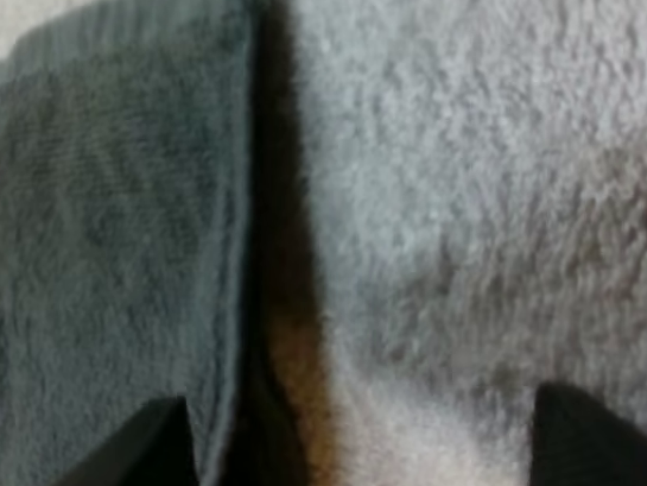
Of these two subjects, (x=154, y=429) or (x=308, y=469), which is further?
(x=308, y=469)

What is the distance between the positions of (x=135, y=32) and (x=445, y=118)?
67 mm

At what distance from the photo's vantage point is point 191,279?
147 mm

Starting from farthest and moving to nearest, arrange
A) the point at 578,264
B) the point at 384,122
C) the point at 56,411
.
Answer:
the point at 56,411
the point at 384,122
the point at 578,264

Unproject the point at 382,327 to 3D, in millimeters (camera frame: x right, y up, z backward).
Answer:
(12, -16, -140)

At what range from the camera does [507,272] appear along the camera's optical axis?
0.393 ft

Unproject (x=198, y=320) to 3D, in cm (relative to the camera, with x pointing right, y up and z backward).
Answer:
(-2.5, -1.5, -14.5)

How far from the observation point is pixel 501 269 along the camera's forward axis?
120 millimetres

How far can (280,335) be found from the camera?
151 millimetres

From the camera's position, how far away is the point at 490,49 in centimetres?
11.7

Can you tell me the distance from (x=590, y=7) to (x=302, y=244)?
2.82 inches

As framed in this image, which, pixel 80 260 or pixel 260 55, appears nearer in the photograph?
pixel 260 55

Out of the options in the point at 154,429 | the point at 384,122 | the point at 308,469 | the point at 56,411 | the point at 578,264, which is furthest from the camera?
the point at 56,411

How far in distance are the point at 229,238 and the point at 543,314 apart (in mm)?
58

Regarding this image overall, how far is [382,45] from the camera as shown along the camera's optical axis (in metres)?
0.132

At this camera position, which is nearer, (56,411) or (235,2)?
(235,2)

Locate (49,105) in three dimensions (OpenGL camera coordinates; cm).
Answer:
(-6.4, 3.2, -17.2)

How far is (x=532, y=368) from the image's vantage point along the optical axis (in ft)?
0.391

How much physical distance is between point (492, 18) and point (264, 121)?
4.8cm

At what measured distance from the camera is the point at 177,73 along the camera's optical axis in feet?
0.463

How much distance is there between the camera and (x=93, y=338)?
17.5 centimetres

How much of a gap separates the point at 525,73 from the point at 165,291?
84 mm

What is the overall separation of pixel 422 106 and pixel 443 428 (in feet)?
0.194
